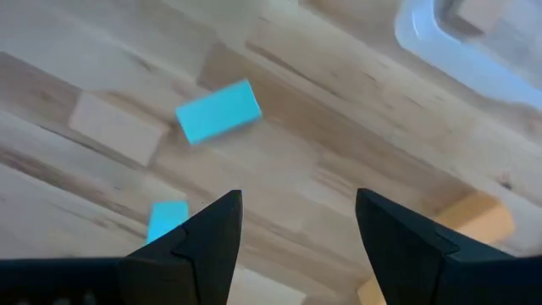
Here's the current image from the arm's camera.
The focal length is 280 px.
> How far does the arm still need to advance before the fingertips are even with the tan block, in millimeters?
124 mm
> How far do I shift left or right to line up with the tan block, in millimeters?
146 mm to the left
